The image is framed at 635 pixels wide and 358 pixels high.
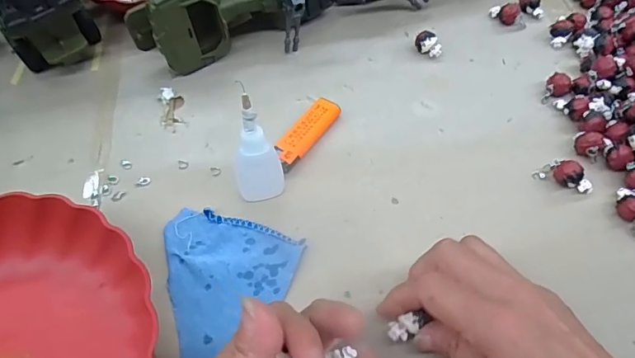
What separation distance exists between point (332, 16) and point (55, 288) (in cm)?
37.1

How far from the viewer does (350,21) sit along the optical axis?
19.51 inches

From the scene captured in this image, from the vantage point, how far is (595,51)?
425 millimetres

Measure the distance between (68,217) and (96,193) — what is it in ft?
0.193

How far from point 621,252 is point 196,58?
1.270 feet

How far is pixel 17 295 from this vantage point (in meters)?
0.324

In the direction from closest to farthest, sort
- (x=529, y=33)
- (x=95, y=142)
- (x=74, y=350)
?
(x=74, y=350) < (x=95, y=142) < (x=529, y=33)

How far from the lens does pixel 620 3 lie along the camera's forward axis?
0.467m

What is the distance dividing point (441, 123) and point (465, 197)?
8.0 cm

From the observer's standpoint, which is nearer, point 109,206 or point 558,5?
point 109,206

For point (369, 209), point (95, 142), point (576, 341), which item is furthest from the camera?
point (95, 142)

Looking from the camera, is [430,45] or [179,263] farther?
[430,45]

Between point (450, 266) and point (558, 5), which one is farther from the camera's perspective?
point (558, 5)

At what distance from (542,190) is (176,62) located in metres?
0.339

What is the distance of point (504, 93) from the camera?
42.2 cm

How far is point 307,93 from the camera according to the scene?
1.427ft

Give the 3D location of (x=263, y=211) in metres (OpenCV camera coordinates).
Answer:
(-0.041, 0.025, 0.353)

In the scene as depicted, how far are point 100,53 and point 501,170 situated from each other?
16.37 inches

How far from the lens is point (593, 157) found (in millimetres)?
361

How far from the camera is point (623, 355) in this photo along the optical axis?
0.936ft

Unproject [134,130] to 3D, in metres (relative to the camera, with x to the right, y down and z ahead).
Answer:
(-0.164, -0.043, 0.413)

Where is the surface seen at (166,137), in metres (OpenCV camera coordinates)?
(-0.133, -0.037, 0.406)

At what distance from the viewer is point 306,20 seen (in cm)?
48.8
